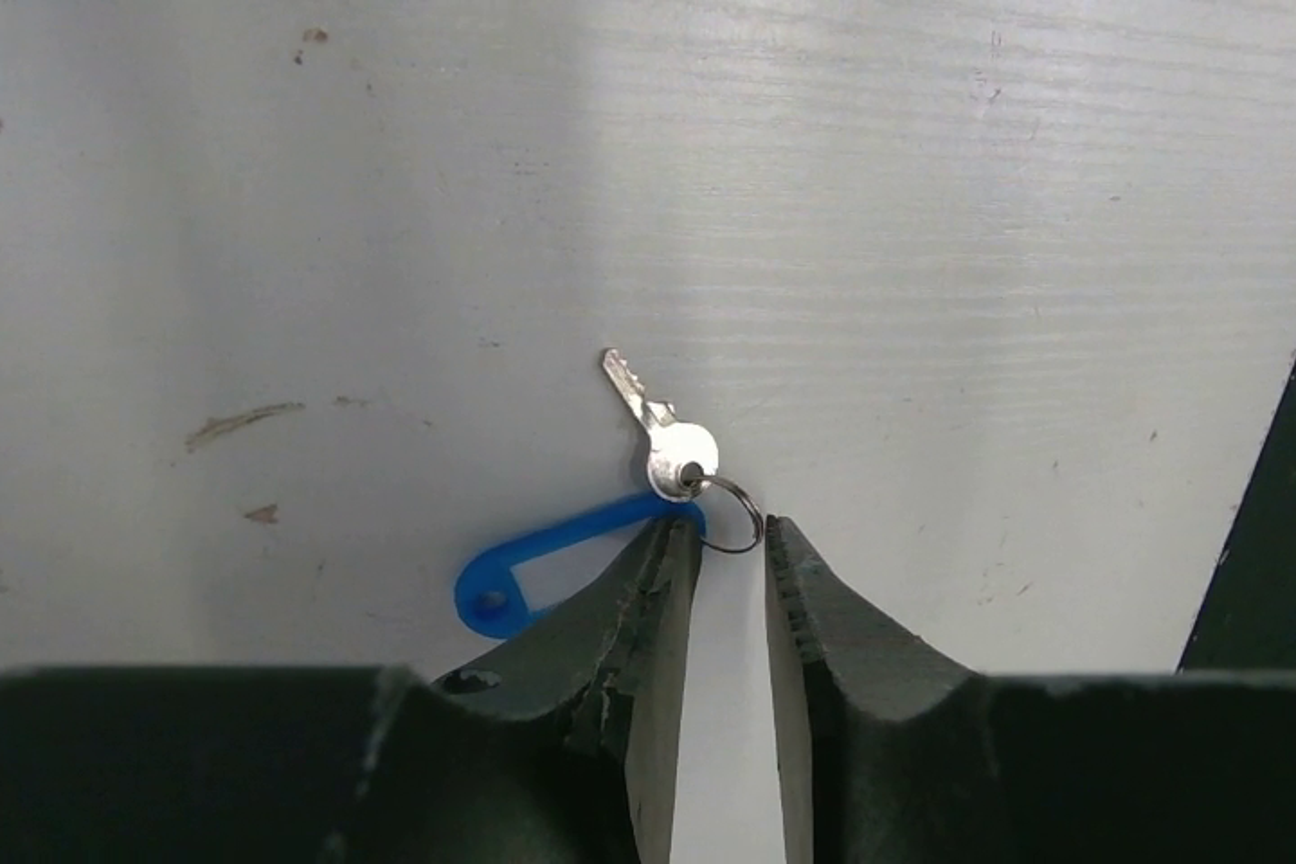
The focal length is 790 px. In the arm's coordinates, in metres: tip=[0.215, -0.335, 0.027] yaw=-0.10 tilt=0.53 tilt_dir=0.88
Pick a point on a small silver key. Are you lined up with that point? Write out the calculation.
Small silver key: pixel (683, 445)
Where the gripper would land: (713, 512)
Offset right in the picture ≈ -0.006 m
Offset up in the picture ≈ 0.017 m
Picture right, in the arm's axes = (cos(yaw), sin(yaw)) = (cos(-0.10), sin(-0.10)) = (0.995, -0.100)
Picture up, in the arm's axes = (-sin(yaw), cos(yaw)) = (0.100, 0.995)
Move = offset right × picture right + offset up × picture up = -0.006 × (0.995, -0.100) + 0.017 × (0.100, 0.995) = (-0.004, 0.018) m
Target = tip + move = (0.215, -0.335) + (-0.004, 0.018) = (0.211, -0.317) m
Distance to move = √((-0.004)² + 0.018²) = 0.018 m
Lined up (within 0.02 m)? 0.018 < 0.02, so yes
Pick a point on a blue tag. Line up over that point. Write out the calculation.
Blue tag: pixel (497, 616)
Where the gripper would land: (713, 512)
Offset right in the picture ≈ -0.044 m
Offset up in the picture ≈ -0.014 m
Picture right, in the arm's axes = (cos(yaw), sin(yaw)) = (cos(-0.10), sin(-0.10)) = (0.995, -0.100)
Picture up, in the arm's axes = (-sin(yaw), cos(yaw)) = (0.100, 0.995)
Move = offset right × picture right + offset up × picture up = -0.044 × (0.995, -0.100) + (-0.014) × (0.100, 0.995) = (-0.045, -0.010) m
Target = tip + move = (0.215, -0.335) + (-0.045, -0.010) = (0.170, -0.345) m
Distance to move = √((-0.045)² + (-0.010)²) = 0.046 m
Lined up before moving (within 0.02 m)? 0.046 ≥ 0.02, so no
